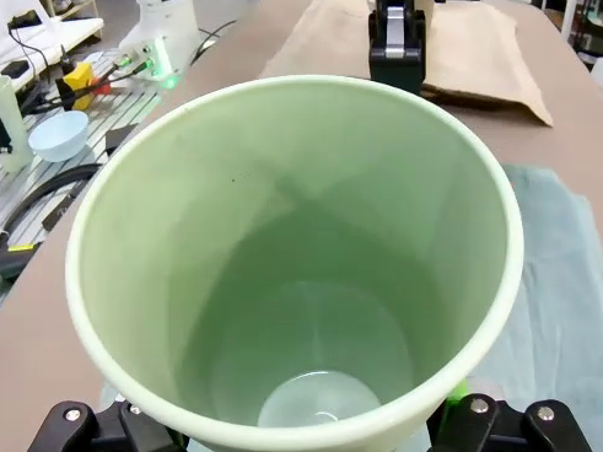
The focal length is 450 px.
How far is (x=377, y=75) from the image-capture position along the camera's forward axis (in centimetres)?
22.3

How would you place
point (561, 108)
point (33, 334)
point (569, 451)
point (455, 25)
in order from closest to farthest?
point (569, 451), point (33, 334), point (561, 108), point (455, 25)

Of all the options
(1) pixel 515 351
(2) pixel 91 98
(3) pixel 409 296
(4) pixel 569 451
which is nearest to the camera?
(4) pixel 569 451

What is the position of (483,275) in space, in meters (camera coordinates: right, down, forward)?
(0.038, 0.011, 0.088)

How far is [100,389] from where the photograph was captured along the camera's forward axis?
10.16 inches

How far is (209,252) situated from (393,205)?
5.5 centimetres

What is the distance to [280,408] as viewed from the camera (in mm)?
170

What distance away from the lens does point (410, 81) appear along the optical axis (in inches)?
8.75

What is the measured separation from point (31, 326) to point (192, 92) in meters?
0.347

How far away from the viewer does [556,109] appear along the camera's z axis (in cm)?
47.5

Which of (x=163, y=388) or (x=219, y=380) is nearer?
(x=163, y=388)

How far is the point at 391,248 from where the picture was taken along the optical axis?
0.133m

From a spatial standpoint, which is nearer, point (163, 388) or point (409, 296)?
point (163, 388)

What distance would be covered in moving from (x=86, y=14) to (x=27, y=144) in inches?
121.68

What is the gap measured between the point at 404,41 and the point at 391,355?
15.8 cm

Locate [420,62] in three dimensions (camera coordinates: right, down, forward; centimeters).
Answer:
(6.2, -8.5, 21.5)

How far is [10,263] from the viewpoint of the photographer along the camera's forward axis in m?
0.478

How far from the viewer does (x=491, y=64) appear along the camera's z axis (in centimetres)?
51.5

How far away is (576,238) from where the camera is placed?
0.303 metres

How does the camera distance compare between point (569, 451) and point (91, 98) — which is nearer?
point (569, 451)

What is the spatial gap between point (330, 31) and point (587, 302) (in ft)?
1.665

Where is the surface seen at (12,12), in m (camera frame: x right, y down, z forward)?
(-0.710, -0.515, 0.841)

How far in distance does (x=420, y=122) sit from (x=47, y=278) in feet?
1.101
